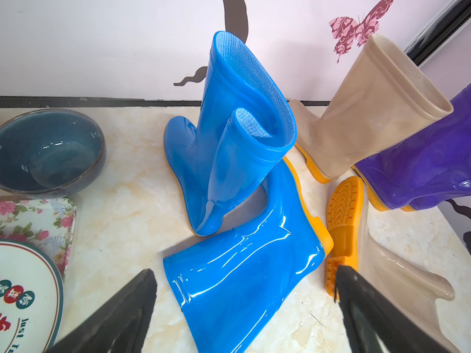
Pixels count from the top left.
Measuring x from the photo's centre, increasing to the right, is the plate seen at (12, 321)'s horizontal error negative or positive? negative
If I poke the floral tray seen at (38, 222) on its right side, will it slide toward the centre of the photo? no
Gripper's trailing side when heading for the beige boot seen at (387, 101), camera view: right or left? left
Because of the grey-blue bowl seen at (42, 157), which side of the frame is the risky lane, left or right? left
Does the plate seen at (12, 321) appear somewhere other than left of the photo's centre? no
